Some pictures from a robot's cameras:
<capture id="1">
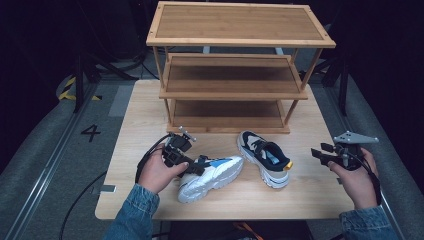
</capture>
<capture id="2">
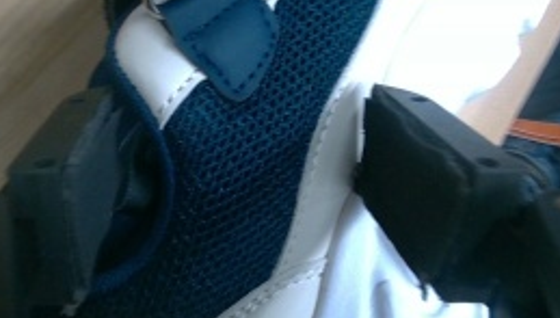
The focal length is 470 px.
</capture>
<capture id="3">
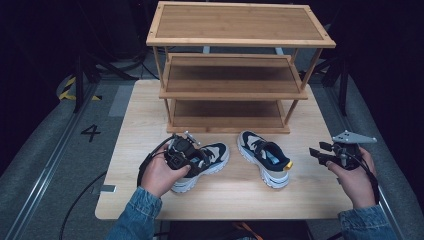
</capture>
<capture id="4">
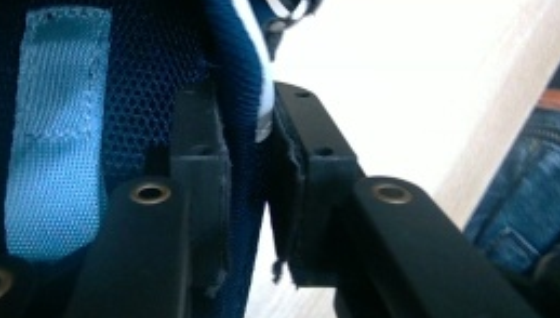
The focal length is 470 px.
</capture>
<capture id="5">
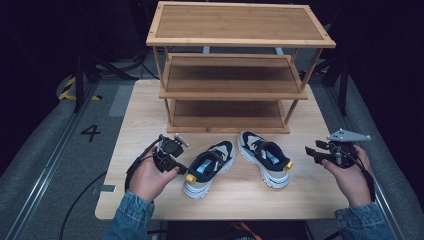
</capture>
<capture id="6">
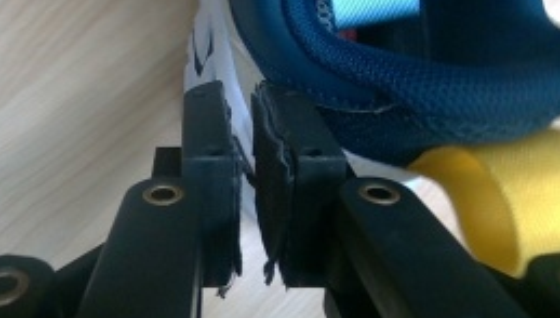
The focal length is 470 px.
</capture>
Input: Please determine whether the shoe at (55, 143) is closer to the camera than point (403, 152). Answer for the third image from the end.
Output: Yes.
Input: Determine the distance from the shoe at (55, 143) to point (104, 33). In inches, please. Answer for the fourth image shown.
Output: About 1.0 inches, straight-line.
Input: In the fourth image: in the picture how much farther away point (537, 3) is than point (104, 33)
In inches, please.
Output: Depth difference is 5.7 inches.
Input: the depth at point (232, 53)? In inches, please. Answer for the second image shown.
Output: Its depth is about 3.9 inches.
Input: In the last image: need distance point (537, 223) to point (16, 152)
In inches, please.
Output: Close to 5.8 inches.
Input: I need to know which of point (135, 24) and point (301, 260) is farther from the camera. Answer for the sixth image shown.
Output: Point (135, 24) is more distant.
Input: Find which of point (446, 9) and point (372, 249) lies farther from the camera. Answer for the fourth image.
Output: Point (446, 9) is more distant.
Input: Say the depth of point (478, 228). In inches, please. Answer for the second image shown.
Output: The depth is 3.1 inches.
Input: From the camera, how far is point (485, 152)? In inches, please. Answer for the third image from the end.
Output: 8.9 inches from the camera.
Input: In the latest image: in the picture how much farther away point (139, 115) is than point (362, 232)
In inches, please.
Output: Approximately 3.5 inches.
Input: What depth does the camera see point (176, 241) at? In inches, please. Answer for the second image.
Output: Depth: 3.8 inches.
